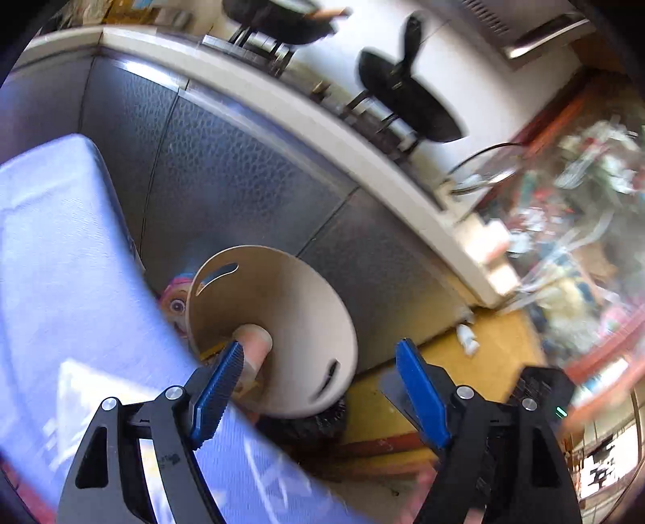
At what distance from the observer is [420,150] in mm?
725

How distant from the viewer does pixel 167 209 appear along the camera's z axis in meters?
0.467

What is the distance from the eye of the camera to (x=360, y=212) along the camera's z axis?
0.397m

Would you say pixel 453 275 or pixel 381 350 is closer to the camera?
pixel 453 275

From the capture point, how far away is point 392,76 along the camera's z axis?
1.083ft

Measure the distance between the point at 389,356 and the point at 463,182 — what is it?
58.2 cm

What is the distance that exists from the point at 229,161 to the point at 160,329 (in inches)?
13.33

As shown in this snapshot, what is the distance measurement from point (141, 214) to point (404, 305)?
66.6 cm

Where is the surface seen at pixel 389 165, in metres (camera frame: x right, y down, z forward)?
(0.115, -0.180, 0.361)

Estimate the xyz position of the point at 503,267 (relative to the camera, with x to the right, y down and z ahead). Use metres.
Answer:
(0.408, -0.019, 0.433)

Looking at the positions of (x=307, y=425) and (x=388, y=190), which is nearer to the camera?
(x=388, y=190)

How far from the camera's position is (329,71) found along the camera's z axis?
61.8 cm

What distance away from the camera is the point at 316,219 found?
1.386 feet

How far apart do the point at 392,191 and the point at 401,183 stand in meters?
0.021

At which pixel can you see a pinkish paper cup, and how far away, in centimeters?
[254,342], 36.5 centimeters

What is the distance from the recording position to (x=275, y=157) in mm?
366

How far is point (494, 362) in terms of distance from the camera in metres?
0.394

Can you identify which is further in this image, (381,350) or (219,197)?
(381,350)
